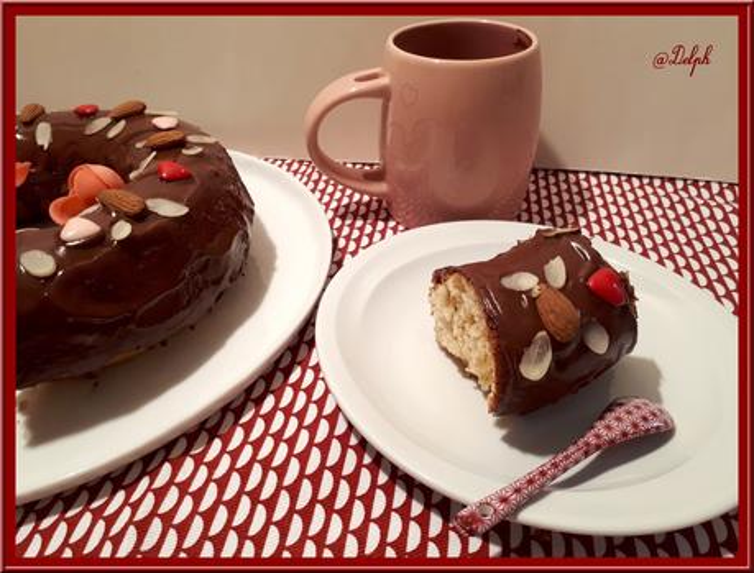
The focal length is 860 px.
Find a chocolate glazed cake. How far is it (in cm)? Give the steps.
Position in the image: (119, 235)
Edge pixels: (53, 380), (174, 117)
Size in pixels = sqrt((174 - 53)^2 + (380 - 117)^2) = 289 px
Physical size ≈ 13.7 cm
Depth = focal length * physical size / size in pixels = 860 * 13.7 / 289 = 40.8 cm
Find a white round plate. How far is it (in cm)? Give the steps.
Position in the image: (506, 449)
Edge pixels: (319, 327), (736, 452)
Size in pixels = sqrt((736 - 319)^2 + (452 - 327)^2) = 435 px
Physical size ≈ 20.1 cm
Depth = focal length * physical size / size in pixels = 860 * 20.1 / 435 = 39.7 cm
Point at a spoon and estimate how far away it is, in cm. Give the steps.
Position in the image: (587, 445)
Edge pixels: (457, 529), (657, 404)
Size in pixels = sqrt((657 - 457)^2 + (529 - 404)^2) = 236 px
Physical size ≈ 10.0 cm
Depth = focal length * physical size / size in pixels = 860 * 10.0 / 236 = 36.4 cm
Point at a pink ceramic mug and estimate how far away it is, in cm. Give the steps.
Position in the image: (445, 120)
Edge pixels: (358, 191), (537, 46)
Size in pixels = sqrt((537 - 358)^2 + (191 - 46)^2) = 230 px
Physical size ≈ 13.2 cm
Depth = focal length * physical size / size in pixels = 860 * 13.2 / 230 = 49.4 cm
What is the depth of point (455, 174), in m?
0.497
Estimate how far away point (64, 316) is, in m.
0.373
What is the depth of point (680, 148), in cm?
59.7
